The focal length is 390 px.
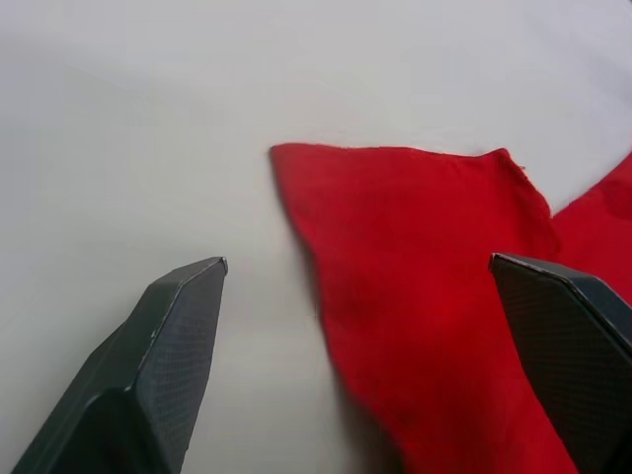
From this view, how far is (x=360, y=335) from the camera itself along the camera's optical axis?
10.5cm

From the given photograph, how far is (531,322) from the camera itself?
0.08 metres

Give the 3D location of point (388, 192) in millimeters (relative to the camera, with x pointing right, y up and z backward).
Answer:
(26, 15, -131)

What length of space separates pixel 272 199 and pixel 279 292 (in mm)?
30

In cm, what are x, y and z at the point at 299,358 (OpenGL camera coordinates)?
(-0.3, -3.2, -9.9)

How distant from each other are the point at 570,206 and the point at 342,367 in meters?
0.15

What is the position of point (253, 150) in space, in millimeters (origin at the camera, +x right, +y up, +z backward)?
(-19, 27, -125)

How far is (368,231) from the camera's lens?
0.399ft

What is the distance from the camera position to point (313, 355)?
0.10m

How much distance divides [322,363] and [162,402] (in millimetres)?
48

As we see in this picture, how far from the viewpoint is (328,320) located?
0.11 m

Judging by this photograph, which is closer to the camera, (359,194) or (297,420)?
(297,420)

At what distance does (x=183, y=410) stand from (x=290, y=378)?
3.2 cm

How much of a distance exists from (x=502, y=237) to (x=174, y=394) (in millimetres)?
133

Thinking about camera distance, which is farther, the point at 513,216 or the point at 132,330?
the point at 513,216

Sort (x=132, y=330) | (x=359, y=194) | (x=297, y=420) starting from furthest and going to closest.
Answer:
(x=359, y=194) > (x=297, y=420) > (x=132, y=330)

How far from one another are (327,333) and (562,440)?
2.22 inches

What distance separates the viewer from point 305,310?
106 mm

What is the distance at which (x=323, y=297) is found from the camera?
0.11 m

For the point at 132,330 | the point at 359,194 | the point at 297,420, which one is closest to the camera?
the point at 132,330

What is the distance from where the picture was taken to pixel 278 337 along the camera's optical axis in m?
0.10

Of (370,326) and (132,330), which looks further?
(370,326)

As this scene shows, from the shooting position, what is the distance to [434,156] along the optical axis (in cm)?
15.4
